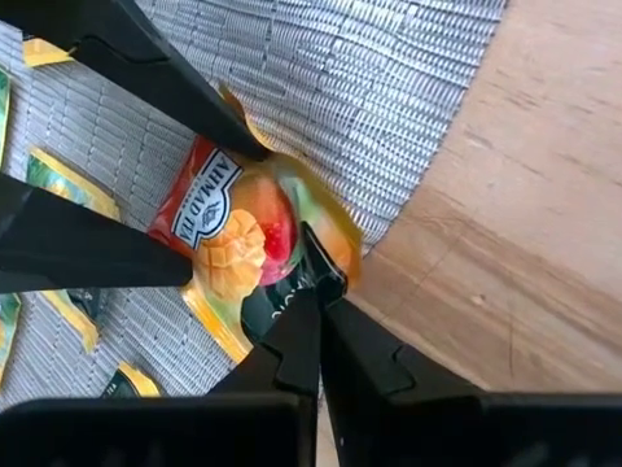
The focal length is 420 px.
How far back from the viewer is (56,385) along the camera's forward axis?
0.607 feet

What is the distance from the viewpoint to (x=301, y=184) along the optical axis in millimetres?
110

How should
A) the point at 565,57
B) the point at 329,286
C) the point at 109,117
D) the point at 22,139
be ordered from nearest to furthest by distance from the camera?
1. the point at 565,57
2. the point at 329,286
3. the point at 109,117
4. the point at 22,139

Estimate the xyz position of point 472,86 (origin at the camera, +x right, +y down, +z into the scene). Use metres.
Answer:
(0.033, -0.031, 0.090)

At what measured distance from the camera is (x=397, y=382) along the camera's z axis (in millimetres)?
62

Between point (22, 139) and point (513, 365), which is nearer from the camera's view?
point (513, 365)

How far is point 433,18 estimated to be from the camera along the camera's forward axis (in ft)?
0.304

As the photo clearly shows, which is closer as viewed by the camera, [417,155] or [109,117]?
[417,155]

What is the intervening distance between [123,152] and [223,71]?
0.054 m

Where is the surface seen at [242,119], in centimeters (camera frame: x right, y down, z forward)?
(-2.0, -3.3, 11.9)

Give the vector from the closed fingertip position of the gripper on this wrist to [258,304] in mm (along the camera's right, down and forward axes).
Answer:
(-17, 1, 5)

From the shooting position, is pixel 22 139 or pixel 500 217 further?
pixel 22 139

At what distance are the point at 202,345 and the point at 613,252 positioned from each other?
0.113 meters

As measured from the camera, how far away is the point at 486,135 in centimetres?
8.9

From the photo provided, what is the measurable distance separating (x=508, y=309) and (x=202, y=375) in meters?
0.096

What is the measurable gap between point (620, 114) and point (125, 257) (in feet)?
0.387

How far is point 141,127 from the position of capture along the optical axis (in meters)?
0.144

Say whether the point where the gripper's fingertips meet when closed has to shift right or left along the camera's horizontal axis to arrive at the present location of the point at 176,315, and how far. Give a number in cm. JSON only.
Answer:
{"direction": "left", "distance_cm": 4.9}

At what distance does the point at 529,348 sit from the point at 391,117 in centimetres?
5.8

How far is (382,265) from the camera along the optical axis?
0.103m

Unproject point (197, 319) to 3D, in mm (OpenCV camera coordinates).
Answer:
(-38, 29, 137)

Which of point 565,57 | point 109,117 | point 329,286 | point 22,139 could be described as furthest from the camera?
point 22,139

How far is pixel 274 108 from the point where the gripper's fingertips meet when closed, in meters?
0.055

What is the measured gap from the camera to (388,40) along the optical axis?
3.86 inches

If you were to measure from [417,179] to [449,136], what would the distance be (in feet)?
0.037

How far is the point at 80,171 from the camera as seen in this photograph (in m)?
0.164

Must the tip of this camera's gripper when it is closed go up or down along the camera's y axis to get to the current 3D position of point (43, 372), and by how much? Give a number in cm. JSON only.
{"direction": "down", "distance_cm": 4.8}
